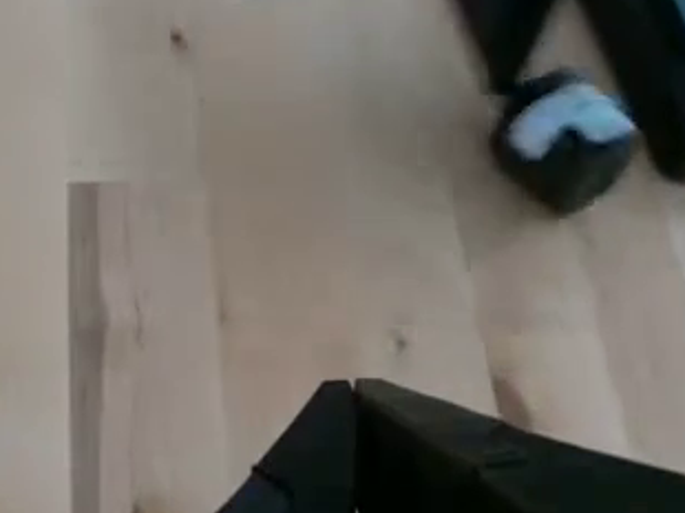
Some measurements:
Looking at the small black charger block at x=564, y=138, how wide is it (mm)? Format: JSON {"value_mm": 48}
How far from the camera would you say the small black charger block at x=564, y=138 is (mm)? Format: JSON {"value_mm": 248}
